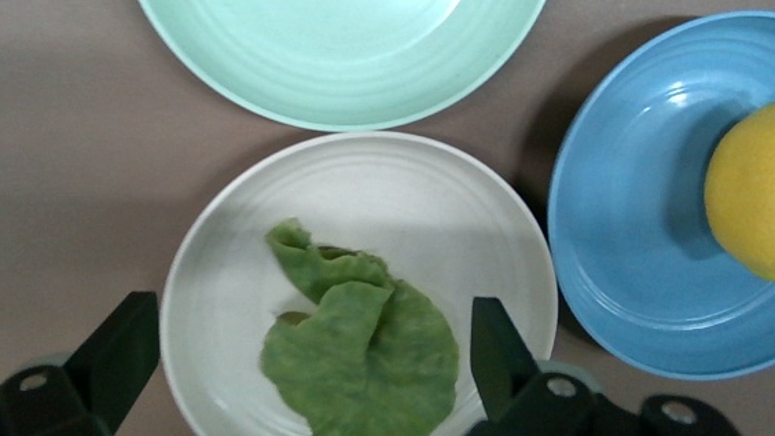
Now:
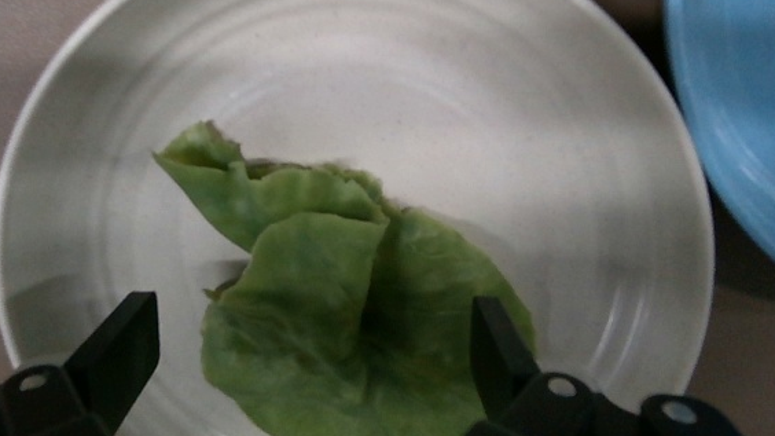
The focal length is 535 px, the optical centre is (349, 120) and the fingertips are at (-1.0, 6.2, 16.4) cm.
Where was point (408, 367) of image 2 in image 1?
[391, 372]
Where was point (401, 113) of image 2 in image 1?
[405, 227]
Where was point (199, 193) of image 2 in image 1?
[287, 261]
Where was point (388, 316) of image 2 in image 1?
[383, 341]
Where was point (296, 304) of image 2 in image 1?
[337, 332]
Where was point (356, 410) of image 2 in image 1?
[357, 395]
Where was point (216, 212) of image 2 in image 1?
[294, 273]
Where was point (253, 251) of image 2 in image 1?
[321, 300]
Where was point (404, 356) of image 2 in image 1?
[390, 365]
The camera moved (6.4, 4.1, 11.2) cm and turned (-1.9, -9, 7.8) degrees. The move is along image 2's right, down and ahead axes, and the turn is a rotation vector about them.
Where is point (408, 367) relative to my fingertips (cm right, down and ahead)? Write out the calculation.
Match in image 1: (391, 372)
Lens distortion: small
Corrected for the turn = (391, 372) rotated by (1.9, 9, -7.8) degrees = (509, 344)
Disparity in x = 509 − 408 = 101 px
Pixels from centre = 509 − 349 = 160 px
Depth = (focal length × move right − pixels from centre × move ahead) / disparity = (535 × 6.4 − 160 × 11.2) / 101 = (3424 − 1792) / 101 = 1632 / 101 = 16.2 cm
Right of the camera = (x − centre x) × depth / focal length = (408 − 349) × 16.2 / 535 = 1.8 cm
Down from the camera = (y − centre y) × depth / focal length = (367 − 120) × 16.2 / 535 = 7.5 cm
Offset = (right, down, depth) − fingertips = (1.8, 7.5, 16.2) − (-1.0, 6.2, 16.4) = (2.8, 1.3, -0.2) cm
Between the fingers? maybe
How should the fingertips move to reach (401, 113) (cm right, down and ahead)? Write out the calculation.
Match in image 1: (405, 227)
Lens distortion: small
Corrected for the turn = (405, 227) rotated by (1.9, 9, -7.8) degrees = (505, 197)
Disparity in x = 505 − 401 = 104 px
Pixels from centre = 505 − 349 = 156 px
Depth = (focal length × move right − pixels from centre × move ahead) / disparity = (535 × 6.4 − 156 × 11.2) / 104 = (3424 − 1747.2) / 104 = 1676.8 / 104 = 16.1 cm
Right of the camera = (x − centre x) × depth / focal length = (401 − 349) × 16.1 / 535 = 1.6 cm
Down from the camera = (y − centre y) × depth / focal length = (113 − 120) × 16.1 / 535 = -0.2 cm
Offset = (right, down, depth) − fingertips = (1.6, -0.2, 16.1) − (-1.0, 6.2, 16.4) = (2.6, -6.4, -0.3) cm
Between the fingers? no
